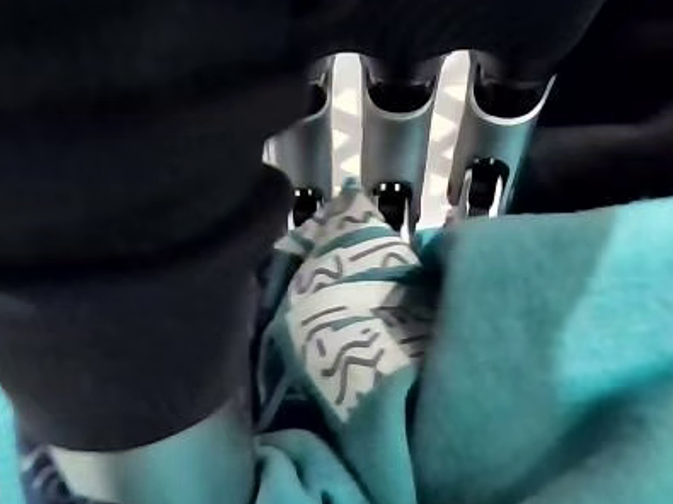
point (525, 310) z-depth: 64 millimetres
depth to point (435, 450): 67 millimetres
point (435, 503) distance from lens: 67 millimetres
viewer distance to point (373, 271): 89 millimetres
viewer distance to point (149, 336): 62 millimetres
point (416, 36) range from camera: 74 millimetres
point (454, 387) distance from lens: 66 millimetres
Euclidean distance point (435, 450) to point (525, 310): 22 millimetres
